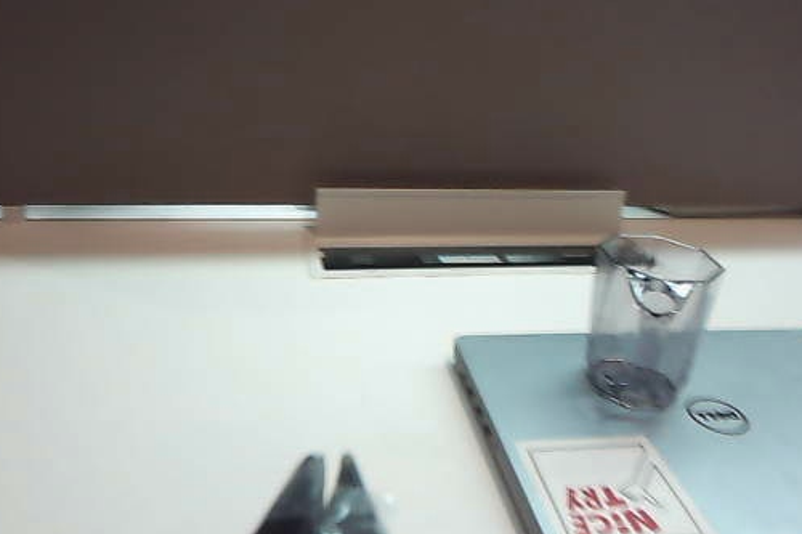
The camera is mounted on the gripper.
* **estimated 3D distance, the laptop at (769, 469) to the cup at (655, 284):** 135mm.
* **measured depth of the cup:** 464mm.
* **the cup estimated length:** 125mm.
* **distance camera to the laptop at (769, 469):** 460mm.
